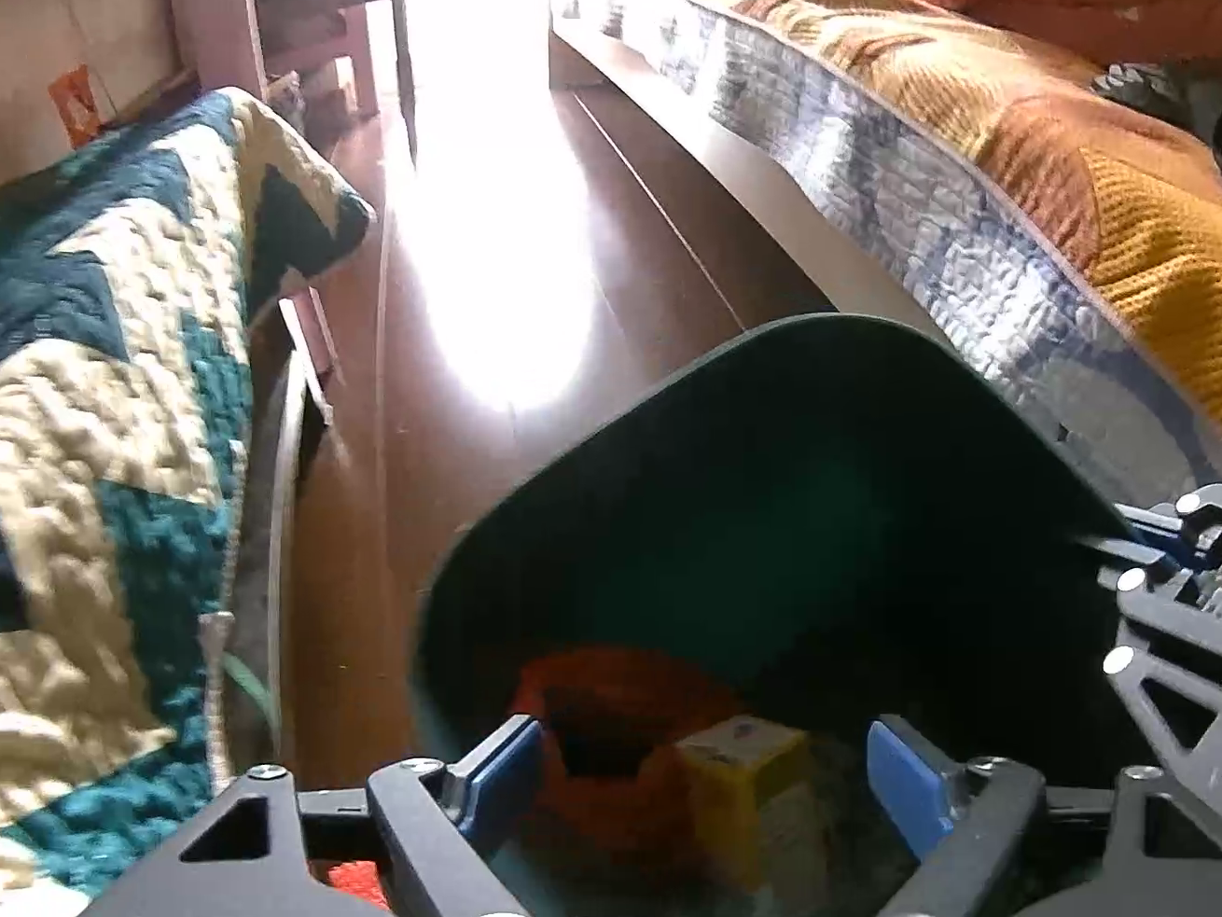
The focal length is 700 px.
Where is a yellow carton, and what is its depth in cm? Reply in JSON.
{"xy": [758, 826], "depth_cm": 27.5}
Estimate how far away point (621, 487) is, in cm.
24.9
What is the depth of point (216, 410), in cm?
31.0
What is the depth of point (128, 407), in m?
0.208
